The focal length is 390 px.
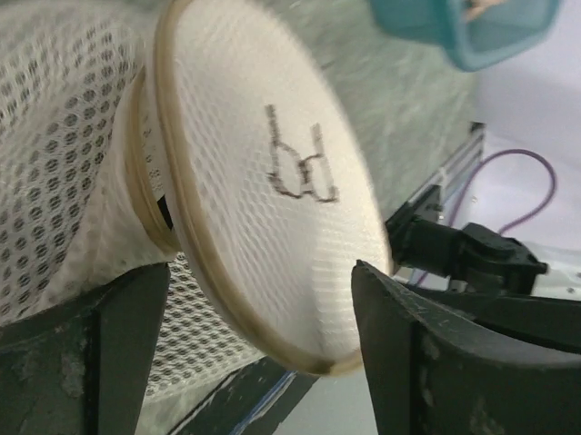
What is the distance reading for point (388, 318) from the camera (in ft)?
0.33

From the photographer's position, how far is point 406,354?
0.290 ft

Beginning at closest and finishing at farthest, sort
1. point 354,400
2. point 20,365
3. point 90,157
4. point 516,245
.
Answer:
point 20,365 < point 90,157 < point 516,245 < point 354,400

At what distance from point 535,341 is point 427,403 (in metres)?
0.17

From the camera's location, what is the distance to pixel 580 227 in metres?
0.65

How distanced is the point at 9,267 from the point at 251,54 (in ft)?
0.36

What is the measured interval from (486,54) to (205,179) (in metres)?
0.32

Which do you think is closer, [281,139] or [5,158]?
[5,158]

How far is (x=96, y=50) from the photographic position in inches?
4.89

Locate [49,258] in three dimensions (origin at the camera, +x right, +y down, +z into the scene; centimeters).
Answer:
(-7.3, 1.2, 11.5)

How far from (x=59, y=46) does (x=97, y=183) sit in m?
0.05

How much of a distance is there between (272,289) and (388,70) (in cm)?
32.4

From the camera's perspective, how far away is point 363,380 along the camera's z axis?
0.55 m

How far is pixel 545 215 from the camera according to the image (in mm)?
671

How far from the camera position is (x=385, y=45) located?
37.1 cm

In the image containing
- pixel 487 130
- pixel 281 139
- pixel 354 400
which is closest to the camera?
pixel 281 139

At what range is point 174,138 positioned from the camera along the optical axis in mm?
104

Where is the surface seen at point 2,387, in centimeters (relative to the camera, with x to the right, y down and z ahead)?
(-4.4, 2.6, 5.7)

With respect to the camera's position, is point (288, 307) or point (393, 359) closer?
point (393, 359)

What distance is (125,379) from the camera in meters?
0.11

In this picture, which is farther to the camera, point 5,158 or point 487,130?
point 487,130

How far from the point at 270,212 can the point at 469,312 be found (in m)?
0.15

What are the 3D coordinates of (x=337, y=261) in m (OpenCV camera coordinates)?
(0.020, 0.019, 0.170)
